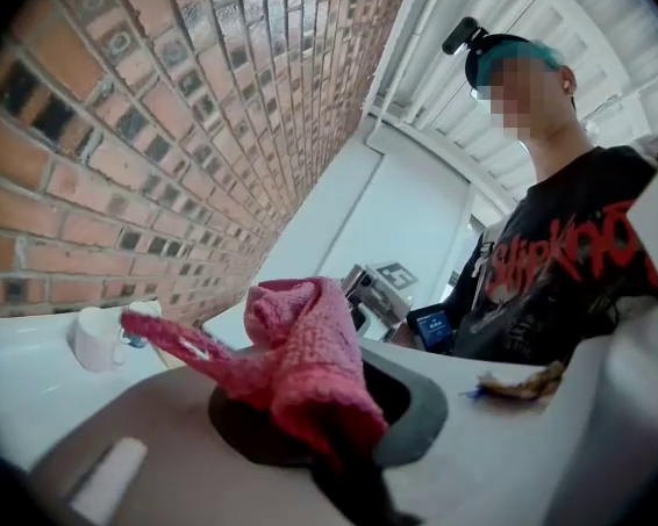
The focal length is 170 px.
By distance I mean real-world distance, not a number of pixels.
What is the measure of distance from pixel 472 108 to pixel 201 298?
7.823ft

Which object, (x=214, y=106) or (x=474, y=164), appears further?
(x=474, y=164)

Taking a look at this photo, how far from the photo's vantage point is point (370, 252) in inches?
53.69

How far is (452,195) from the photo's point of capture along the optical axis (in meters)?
1.46

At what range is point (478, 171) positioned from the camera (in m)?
1.37

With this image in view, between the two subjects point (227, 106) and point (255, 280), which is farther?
point (255, 280)

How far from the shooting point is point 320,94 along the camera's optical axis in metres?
0.55

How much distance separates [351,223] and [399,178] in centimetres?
65.4

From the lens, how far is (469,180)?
1497 mm

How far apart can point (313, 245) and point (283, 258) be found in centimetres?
24.9

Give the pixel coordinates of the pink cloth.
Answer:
[304, 359]

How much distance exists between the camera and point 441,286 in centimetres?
137.5

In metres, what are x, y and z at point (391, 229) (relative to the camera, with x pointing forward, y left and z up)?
(1.387, -0.516, 0.277)

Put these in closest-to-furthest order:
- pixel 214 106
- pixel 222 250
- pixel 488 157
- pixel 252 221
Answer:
1. pixel 214 106
2. pixel 222 250
3. pixel 252 221
4. pixel 488 157

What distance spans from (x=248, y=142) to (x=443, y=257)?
1.65 m

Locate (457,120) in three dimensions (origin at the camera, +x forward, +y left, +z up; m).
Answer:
(1.119, -1.225, 1.355)

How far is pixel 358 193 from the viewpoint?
1.40 m

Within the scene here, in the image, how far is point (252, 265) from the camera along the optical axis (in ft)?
3.63
